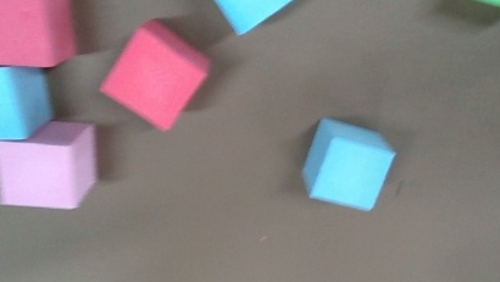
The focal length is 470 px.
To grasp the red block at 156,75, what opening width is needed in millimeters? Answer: 61
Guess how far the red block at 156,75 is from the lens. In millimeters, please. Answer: 376
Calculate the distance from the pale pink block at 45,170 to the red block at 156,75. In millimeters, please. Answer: 129
